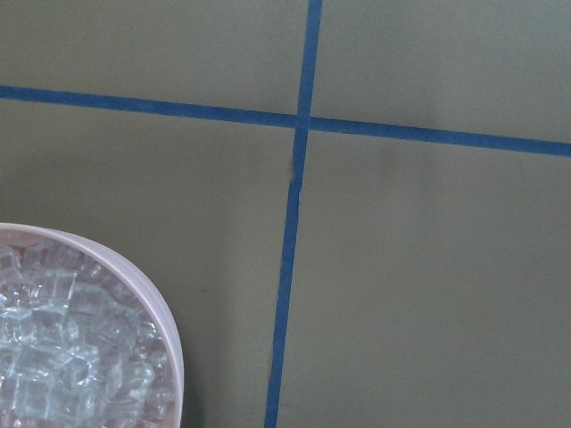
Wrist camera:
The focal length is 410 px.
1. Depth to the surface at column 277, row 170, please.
0.321 m
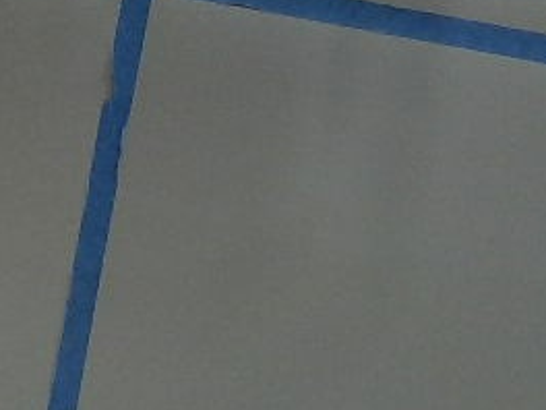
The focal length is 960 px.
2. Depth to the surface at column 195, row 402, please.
0.340 m
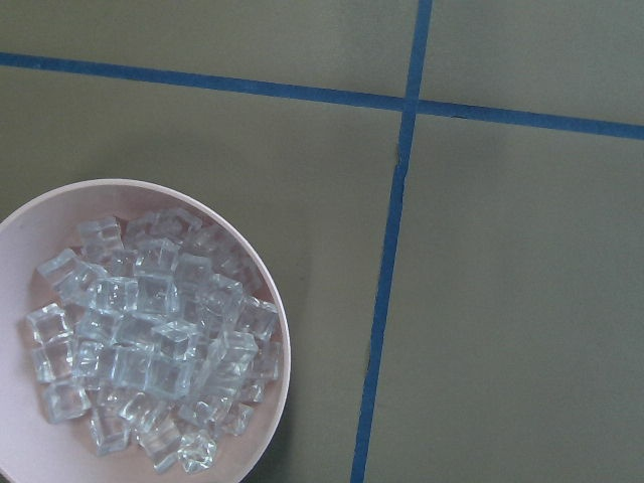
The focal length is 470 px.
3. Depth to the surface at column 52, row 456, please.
0.307 m
